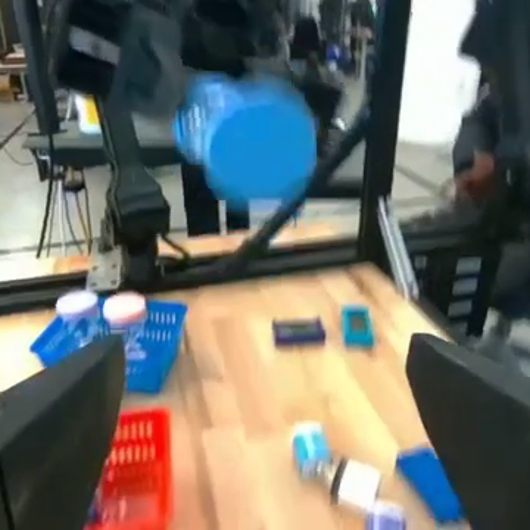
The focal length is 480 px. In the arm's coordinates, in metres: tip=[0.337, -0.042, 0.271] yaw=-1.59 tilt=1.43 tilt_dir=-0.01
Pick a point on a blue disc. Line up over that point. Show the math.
Blue disc: pixel (246, 133)
Where the gripper would land: below the image
Gap right in the image ≈ -0.001 m
Gap up in the image ≈ 0.096 m
Image right, in the arm's axes = (cos(yaw), sin(yaw)) = (cos(-1.59), sin(-1.59)) = (-0.019, -1.000)
Image up, in the arm's axes = (-sin(yaw), cos(yaw)) = (1.000, -0.019)
Move = gap right × image right + gap up × image up = -0.001 × (-0.019, -1.000) + 0.096 × (1.000, -0.019) = (0.096, -0.001) m
Goal = tip + move = (0.337, -0.042) + (0.096, -0.001) = (0.433, -0.043) m
Length of the move = √(0.096² + (-0.001)²) = 0.096 m
Lined up already (within 0.02 m)? 0.096 ≥ 0.02, so no
